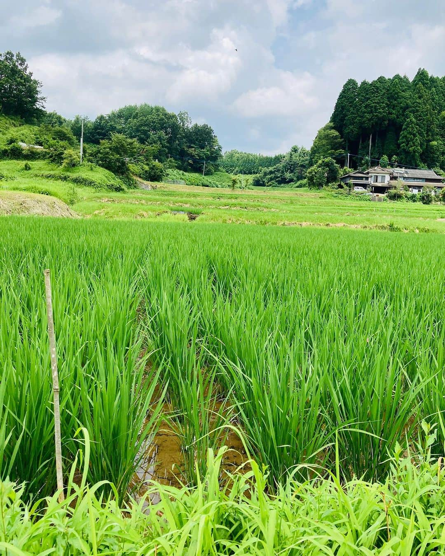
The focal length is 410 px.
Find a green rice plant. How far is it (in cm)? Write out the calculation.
Location: (200, 422)
Edges: (196, 484), (202, 368)
Apparent size = sqrt((202 - 196)**2 + (484 - 368)**2) = 116 px
Physical size ~ 53.3 cm
Distance from the camera = focal length * physical size / apparent size = 410 * 53.3 / 116 = 188.4 cm
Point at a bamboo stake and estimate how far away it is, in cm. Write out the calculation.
Location: (53, 379)
Edges: (47, 269), (62, 501)
Apparent size = sqrt((62 - 47)**2 + (501 - 269)**2) = 232 px
Physical size ~ 97.6 cm
Distance from the camera = focal length * physical size / apparent size = 410 * 97.6 / 232 = 172.5 cm
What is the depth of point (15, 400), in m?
1.854
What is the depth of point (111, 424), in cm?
184.8
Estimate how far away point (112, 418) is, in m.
1.851
